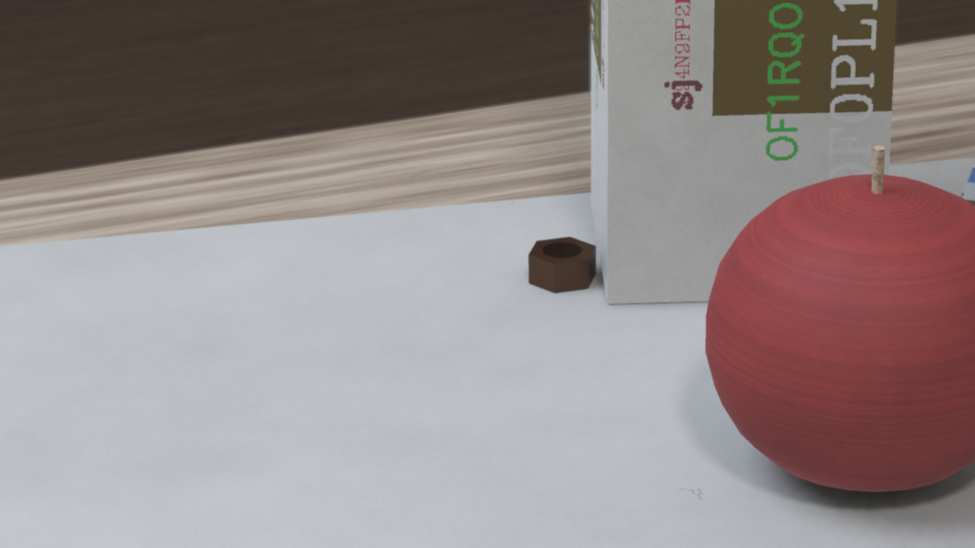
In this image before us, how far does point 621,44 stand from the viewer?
66.2 cm

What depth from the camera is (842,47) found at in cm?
66.4

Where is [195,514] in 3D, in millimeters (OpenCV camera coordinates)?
(-65, 53, 594)

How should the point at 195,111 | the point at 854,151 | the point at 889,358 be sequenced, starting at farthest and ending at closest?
the point at 195,111 > the point at 854,151 > the point at 889,358

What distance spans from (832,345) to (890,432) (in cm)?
2.3

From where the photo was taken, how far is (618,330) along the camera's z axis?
67.7 centimetres

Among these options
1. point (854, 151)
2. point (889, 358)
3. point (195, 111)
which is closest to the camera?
point (889, 358)

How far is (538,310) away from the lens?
689mm

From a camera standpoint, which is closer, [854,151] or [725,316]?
[725,316]

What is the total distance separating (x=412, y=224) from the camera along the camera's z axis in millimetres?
743

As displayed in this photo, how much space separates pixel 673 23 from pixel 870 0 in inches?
1.91

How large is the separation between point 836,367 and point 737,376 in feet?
0.084

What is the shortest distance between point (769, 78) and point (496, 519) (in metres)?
0.145

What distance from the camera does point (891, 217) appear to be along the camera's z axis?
0.572m

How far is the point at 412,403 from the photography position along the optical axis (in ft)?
2.107

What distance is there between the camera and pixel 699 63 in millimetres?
664

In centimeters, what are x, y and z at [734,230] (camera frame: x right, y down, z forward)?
(6.3, -1.1, 68.3)

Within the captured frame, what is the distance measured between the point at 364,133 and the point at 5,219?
0.116 metres

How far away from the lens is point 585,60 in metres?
3.143

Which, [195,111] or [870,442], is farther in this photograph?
[195,111]

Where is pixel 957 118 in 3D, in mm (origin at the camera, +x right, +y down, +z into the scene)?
(142, -47, 812)

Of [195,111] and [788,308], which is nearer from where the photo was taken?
[788,308]
